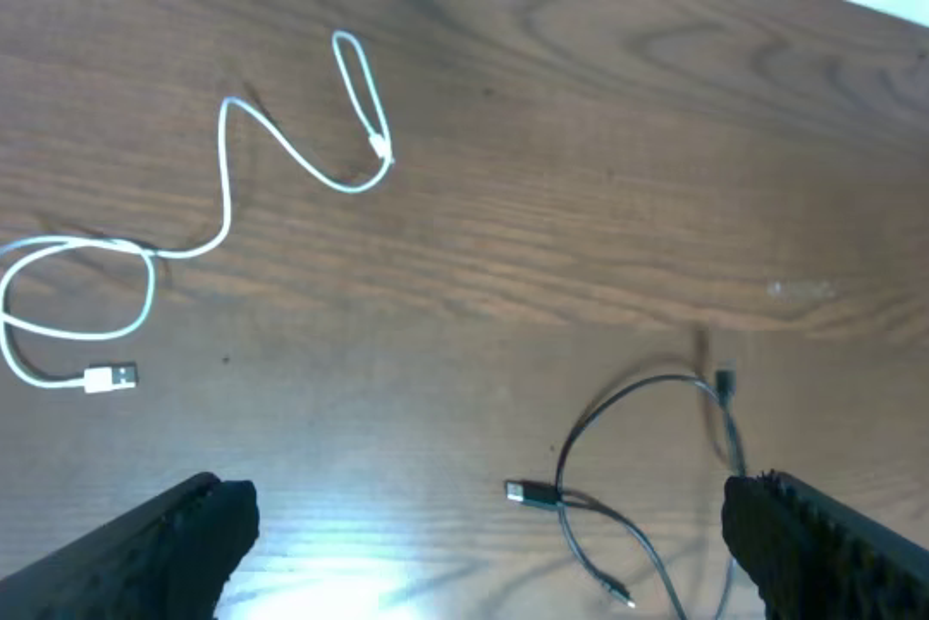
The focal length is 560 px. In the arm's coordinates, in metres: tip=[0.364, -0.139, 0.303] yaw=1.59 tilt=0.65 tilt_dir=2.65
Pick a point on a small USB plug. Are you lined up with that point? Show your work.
Small USB plug: at (112, 378)
Going straight down, the gripper lands at: (334, 399)
Gap right in the picture ≈ -0.134 m
Gap up in the picture ≈ 0.014 m
Picture right, in the arm's axes = (cos(yaw), sin(yaw)) = (cos(1.59), sin(1.59)) = (-0.019, 1.000)
Picture up, in the arm's axes = (-sin(yaw), cos(yaw)) = (-1.000, -0.019)
Move = gap right · picture right + gap up · picture up = -0.134 · (-0.019, 1.000) + 0.014 · (-1.000, -0.019) = (-0.011, -0.134) m
New position = tip + move = (0.364, -0.139) + (-0.011, -0.134) = (0.353, -0.273) m
Distance to move = √((-0.011)² + (-0.134)²) = 0.134 m
Lined up (within 0.02 m)? 0.134 ≥ 0.02, so no
